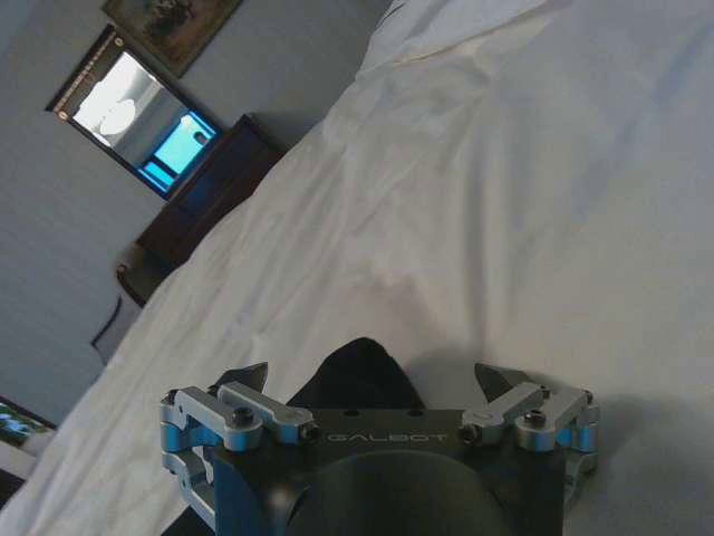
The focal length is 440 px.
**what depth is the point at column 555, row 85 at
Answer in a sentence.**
The camera is 27.0 cm from the point at column 555, row 85.

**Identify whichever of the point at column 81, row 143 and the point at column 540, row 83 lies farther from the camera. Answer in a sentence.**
The point at column 81, row 143, it's more distant.

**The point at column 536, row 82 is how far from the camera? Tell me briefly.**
Somewhere near 29.2 cm.

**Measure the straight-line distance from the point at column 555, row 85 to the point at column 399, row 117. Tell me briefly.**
Just about 28.3 cm.

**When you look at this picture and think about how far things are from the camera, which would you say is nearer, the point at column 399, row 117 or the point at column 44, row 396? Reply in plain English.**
The point at column 399, row 117, by the look of it.

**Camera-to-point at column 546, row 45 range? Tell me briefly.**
About 32.2 cm from the camera.

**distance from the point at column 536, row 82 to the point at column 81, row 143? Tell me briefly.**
~352.3 cm

